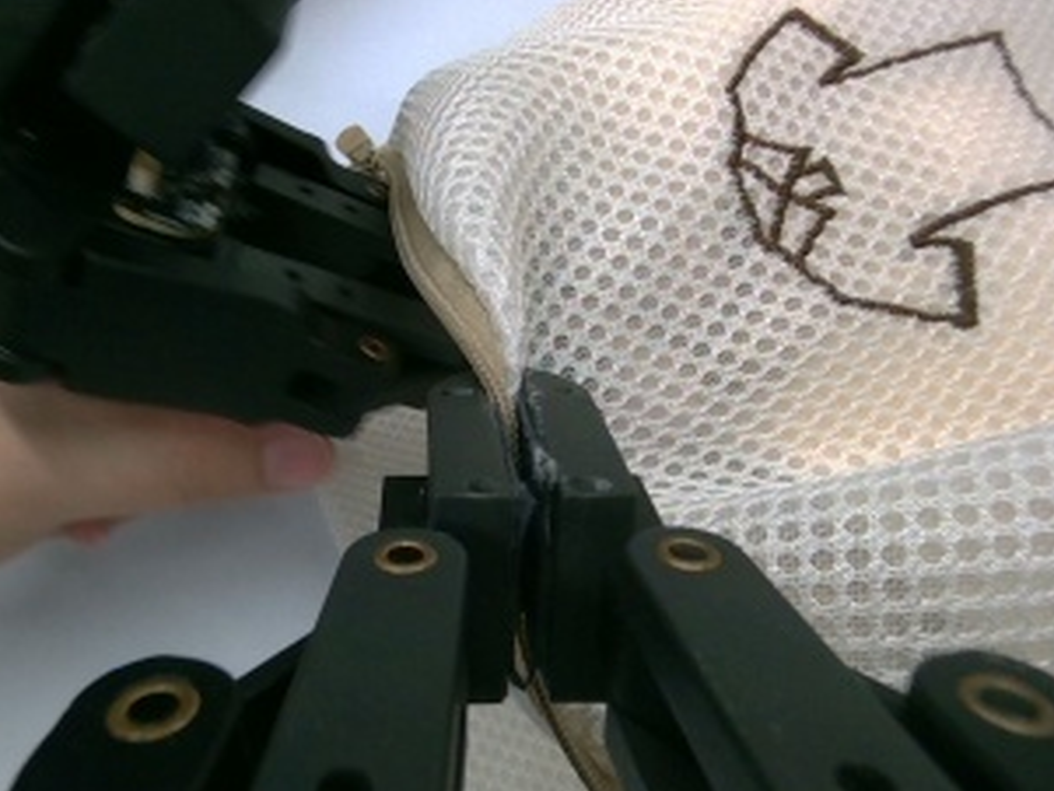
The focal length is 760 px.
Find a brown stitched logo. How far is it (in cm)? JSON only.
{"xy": [863, 176], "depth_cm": 18.0}
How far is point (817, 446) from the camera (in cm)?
16.4
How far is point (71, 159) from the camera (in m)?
0.120
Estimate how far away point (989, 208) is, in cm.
18.3
